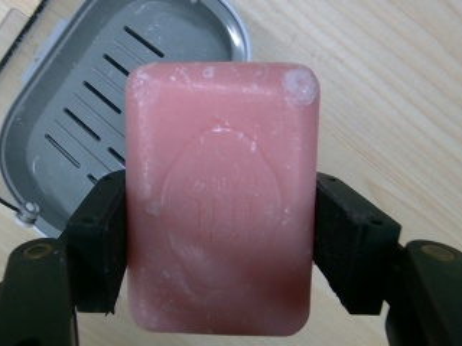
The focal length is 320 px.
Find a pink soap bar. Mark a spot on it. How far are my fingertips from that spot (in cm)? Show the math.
Where the fingertips would meet: at (213, 191), depth ~ 11.2 cm
Pink soap bar: at (221, 117), depth ~ 7.8 cm
Ahead = object depth - fingertip depth = 7.8 - 11.2 = -3.4 cm
Right of the fingertips ~ -0.1 cm
Down from the fingertips ~ -2.0 cm
Distance = sqrt(ahead**2 + right**2 + down**2) = sqrt((-3.4)**2 + (-0.1)**2 + (-2.0)**2) = 3.9 cm
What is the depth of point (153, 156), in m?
0.080
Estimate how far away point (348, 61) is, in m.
0.180
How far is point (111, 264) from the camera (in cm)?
7.5
